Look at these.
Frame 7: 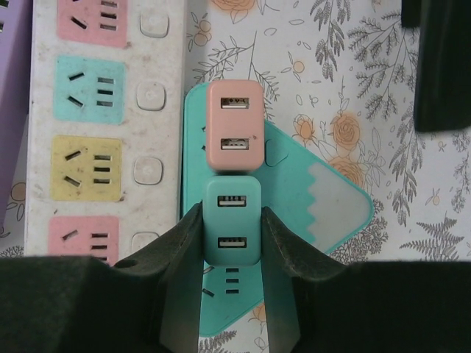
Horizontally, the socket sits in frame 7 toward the left.
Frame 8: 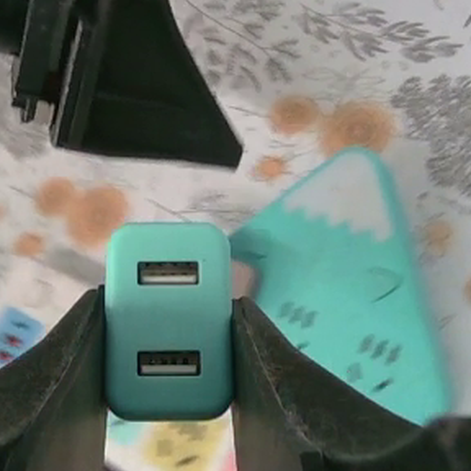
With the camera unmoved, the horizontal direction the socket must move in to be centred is left.
